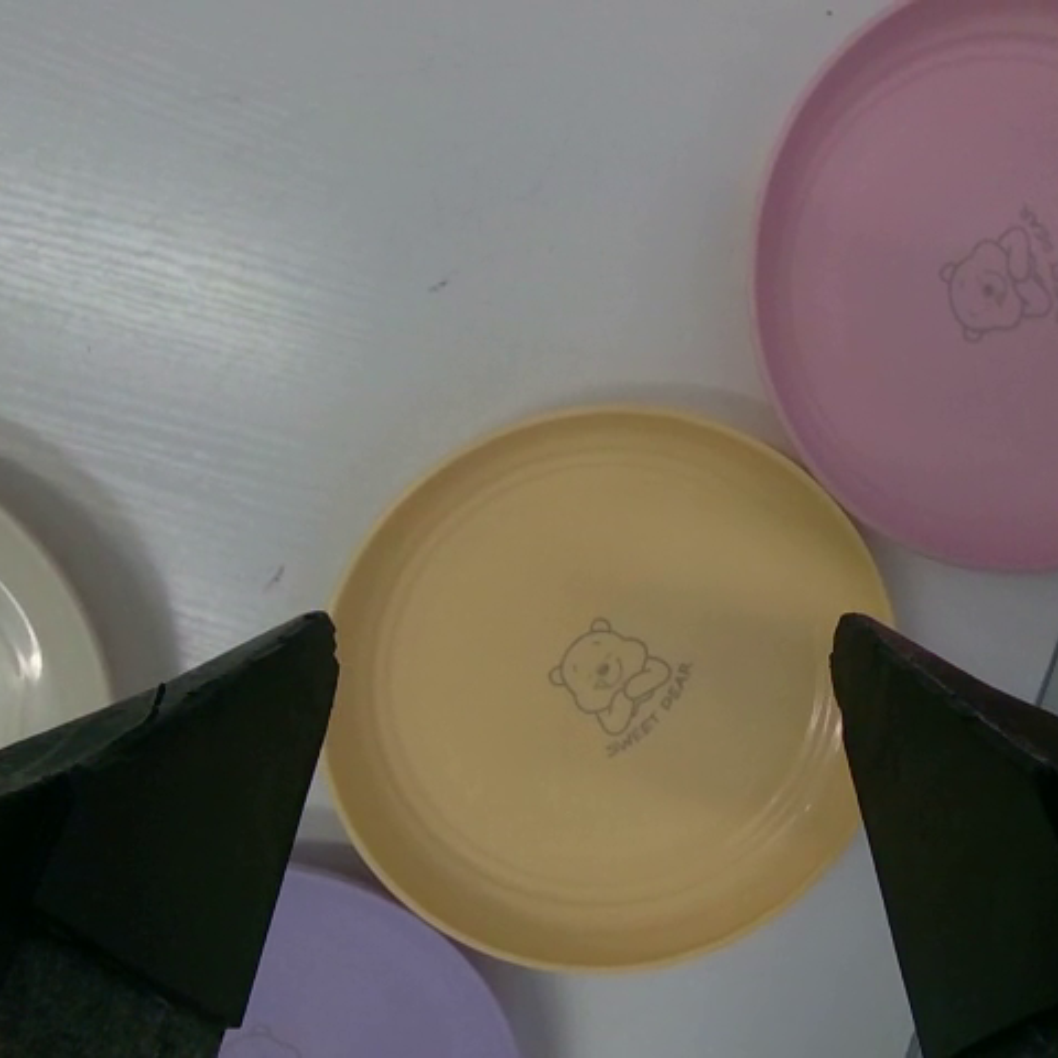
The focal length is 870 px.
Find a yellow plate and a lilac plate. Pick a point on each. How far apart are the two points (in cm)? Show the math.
Yellow plate: at (585, 761), depth ≈ 31.5 cm
Lilac plate: at (360, 979), depth ≈ 31.6 cm
Offset across the image ≈ 11.6 cm
Depth offset = 31.6 − 31.5 = 0.1 cm
Total distance = √(offset across the image² + depth offset²) = √(11.6² + 0.1²) = 11.6 cm
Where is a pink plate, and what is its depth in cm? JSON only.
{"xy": [1026, 254], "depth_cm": 30.9}
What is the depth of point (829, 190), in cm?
29.9
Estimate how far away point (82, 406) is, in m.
0.284
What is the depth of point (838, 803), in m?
0.311
